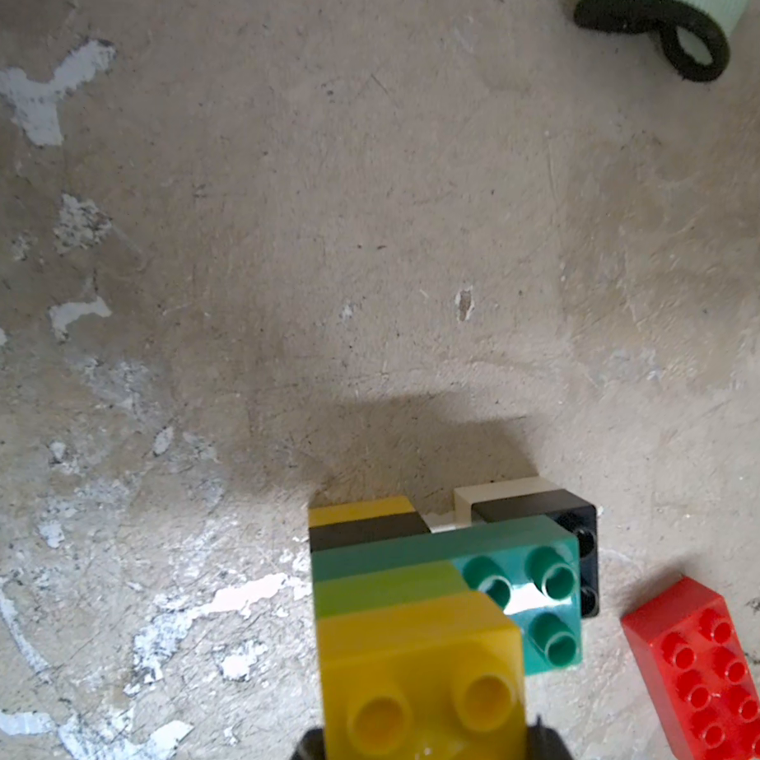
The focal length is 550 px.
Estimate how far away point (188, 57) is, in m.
0.15
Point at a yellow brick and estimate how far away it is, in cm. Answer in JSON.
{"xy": [421, 665], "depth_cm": 8.3}
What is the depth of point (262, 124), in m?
0.16
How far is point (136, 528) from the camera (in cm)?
16.5
